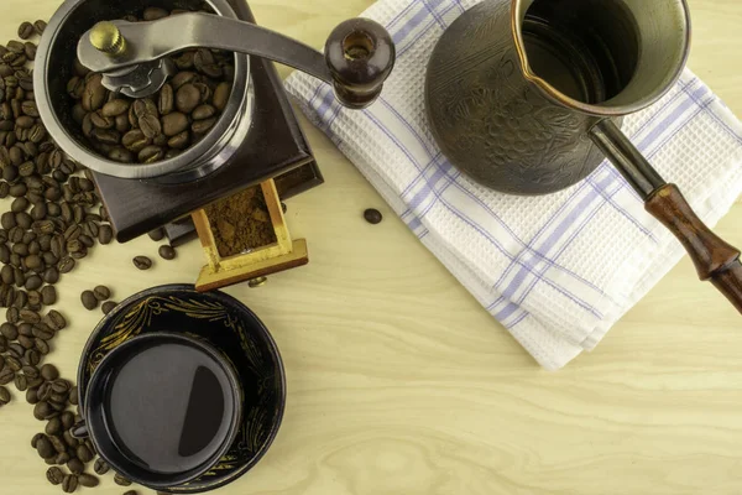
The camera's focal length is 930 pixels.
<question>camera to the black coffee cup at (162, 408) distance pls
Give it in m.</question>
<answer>0.459 metres, roughly.</answer>
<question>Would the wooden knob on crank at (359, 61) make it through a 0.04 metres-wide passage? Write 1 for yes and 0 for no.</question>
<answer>1</answer>
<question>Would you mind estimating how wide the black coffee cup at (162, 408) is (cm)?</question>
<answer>About 7.6 centimetres.</answer>
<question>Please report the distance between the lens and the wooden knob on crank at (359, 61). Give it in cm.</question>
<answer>33.0 centimetres from the camera.</answer>
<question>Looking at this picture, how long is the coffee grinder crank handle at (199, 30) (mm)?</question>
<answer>Approximately 113 millimetres.</answer>
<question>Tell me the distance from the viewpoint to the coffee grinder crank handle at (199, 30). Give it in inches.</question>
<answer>The depth is 13.1 inches.</answer>
